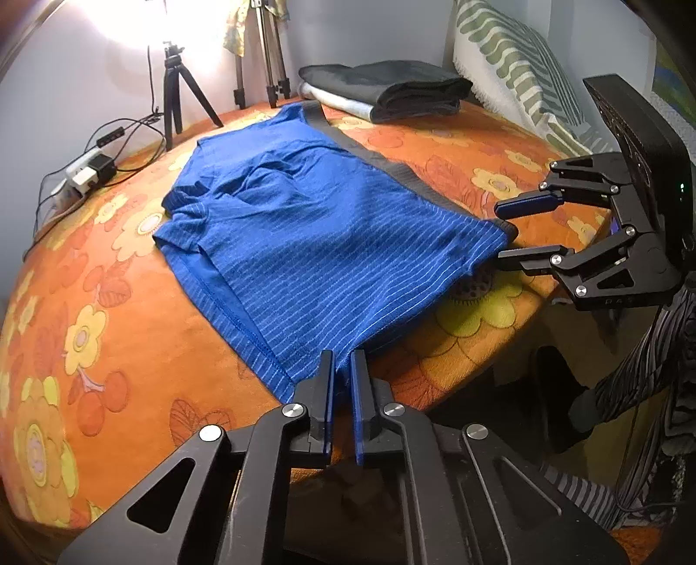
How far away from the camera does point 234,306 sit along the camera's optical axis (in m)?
0.156

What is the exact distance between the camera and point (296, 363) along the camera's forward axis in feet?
0.433

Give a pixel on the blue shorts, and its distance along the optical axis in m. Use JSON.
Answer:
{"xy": [305, 244], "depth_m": 0.176}

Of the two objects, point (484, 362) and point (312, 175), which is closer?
point (484, 362)

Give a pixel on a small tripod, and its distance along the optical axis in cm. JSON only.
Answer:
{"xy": [174, 96], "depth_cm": 33.1}

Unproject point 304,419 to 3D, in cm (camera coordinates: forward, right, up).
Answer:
(7.2, -1.1, -3.9)

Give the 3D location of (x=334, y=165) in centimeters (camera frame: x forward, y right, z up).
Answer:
(22.7, -0.8, 11.2)

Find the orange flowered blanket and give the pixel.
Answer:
(109, 330)

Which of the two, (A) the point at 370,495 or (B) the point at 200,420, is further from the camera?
(A) the point at 370,495

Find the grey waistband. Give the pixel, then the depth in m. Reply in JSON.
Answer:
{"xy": [374, 157], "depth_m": 0.259}

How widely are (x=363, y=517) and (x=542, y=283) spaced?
1.335ft

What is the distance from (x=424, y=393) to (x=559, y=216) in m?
0.269

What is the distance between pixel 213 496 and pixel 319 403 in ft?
0.147

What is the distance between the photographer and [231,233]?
0.187m

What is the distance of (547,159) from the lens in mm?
342

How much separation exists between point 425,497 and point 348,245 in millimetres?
152

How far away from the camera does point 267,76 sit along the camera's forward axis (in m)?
0.387

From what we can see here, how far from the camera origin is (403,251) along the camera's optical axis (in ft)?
0.561

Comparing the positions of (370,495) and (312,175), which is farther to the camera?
(370,495)

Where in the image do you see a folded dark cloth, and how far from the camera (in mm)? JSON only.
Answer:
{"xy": [392, 89], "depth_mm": 306}

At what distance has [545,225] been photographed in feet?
0.695

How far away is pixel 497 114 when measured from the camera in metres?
0.515
